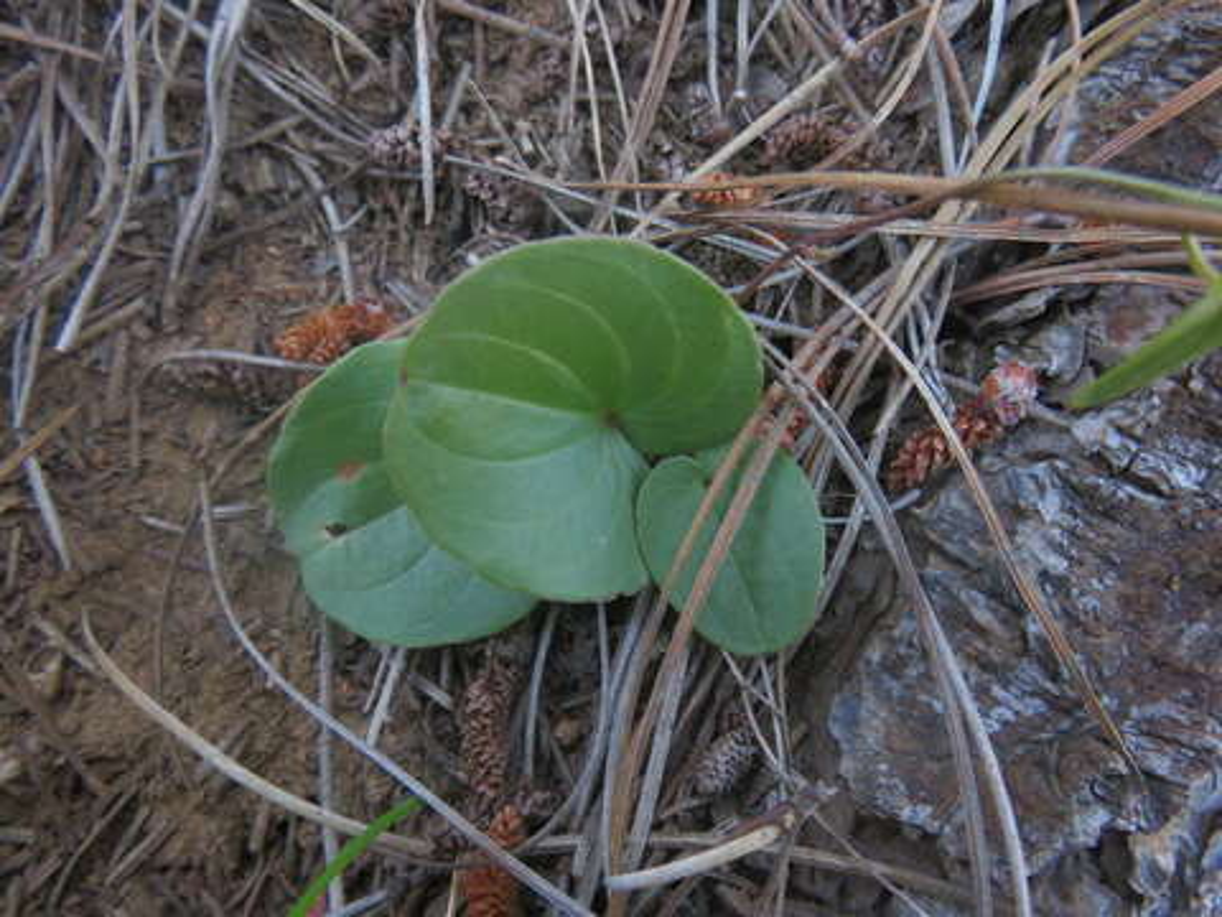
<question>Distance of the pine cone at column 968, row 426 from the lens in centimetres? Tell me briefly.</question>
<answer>It's 14.3 centimeters away.</answer>
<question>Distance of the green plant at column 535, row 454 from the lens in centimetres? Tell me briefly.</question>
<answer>It's 14.1 centimeters away.</answer>
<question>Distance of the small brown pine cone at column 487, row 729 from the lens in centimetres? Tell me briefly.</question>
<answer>It's 14.8 centimeters away.</answer>
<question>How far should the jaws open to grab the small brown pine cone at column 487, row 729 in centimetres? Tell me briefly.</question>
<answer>Close to 0.6 centimeters.</answer>
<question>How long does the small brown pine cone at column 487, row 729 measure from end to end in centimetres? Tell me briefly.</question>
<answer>1.8 centimeters end to end.</answer>
